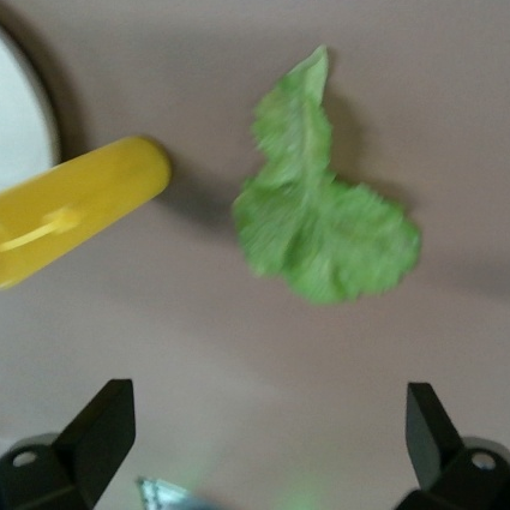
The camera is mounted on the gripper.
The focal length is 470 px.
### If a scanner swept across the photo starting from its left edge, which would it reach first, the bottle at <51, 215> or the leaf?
the bottle

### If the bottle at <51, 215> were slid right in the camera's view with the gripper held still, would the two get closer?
yes

